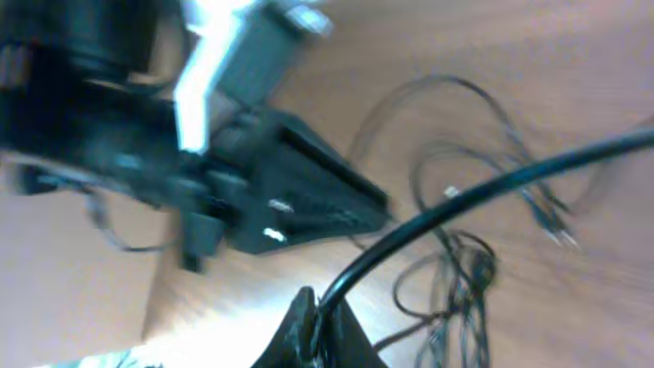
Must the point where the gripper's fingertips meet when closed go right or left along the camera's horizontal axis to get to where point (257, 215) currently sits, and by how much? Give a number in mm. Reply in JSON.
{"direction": "left", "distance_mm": 32}

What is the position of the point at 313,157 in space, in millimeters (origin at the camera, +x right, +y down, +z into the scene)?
(-6, -13, 177)

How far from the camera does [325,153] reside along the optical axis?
18.2 cm

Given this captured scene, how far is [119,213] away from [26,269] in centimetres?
18.9

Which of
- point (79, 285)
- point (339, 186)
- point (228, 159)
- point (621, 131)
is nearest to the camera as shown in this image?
point (228, 159)

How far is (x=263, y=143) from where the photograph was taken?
0.157 m

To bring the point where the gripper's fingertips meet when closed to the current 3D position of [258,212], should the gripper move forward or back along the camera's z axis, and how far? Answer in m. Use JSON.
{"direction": "forward", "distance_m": 0.066}

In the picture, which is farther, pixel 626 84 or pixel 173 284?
pixel 173 284

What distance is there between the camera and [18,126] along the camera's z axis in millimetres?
158

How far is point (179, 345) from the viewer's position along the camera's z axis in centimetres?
70.4

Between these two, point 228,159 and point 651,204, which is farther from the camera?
point 651,204

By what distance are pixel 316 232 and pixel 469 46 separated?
36.5cm

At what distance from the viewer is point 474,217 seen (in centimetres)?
37.7

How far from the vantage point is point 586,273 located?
0.306 metres

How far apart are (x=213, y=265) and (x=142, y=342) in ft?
1.112

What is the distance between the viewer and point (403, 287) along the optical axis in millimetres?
416

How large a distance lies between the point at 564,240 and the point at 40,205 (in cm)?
86.2

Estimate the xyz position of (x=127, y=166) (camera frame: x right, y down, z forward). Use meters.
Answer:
(-0.094, -0.008, 0.158)

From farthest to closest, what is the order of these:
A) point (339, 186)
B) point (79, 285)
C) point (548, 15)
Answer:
point (79, 285) > point (548, 15) > point (339, 186)

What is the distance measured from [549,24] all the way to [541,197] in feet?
0.642

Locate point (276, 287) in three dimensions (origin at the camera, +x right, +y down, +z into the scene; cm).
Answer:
(-8.0, 17.5, 55.5)

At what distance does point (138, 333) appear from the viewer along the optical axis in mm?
817

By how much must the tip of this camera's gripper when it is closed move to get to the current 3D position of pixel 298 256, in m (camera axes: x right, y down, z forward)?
(-0.040, 0.083, 0.441)

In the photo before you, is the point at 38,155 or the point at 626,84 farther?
the point at 626,84

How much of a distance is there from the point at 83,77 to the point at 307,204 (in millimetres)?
131

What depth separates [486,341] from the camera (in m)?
0.347

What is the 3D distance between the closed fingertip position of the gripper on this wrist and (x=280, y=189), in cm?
7.2
